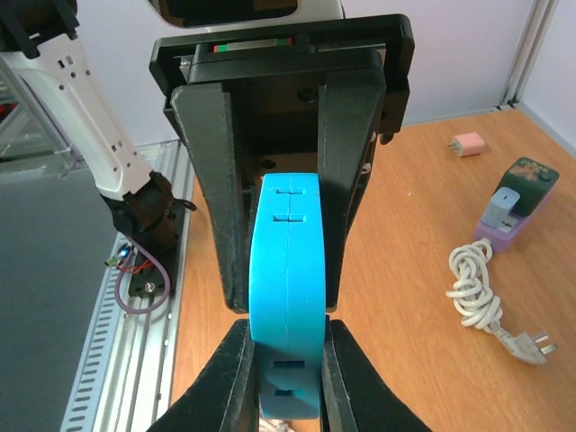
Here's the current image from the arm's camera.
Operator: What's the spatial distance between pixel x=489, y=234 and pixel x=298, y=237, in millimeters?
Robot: Close to 517 millimeters.
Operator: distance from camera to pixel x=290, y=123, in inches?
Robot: Depth: 5.8 inches.
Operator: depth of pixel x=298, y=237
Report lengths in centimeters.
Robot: 8.3 centimeters from the camera.
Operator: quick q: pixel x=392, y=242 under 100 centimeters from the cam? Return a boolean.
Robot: True
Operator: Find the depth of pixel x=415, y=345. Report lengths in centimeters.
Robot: Pixel x=415, y=345 sits about 43.9 centimeters away.
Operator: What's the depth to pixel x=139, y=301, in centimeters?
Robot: Approximately 52.7 centimeters.
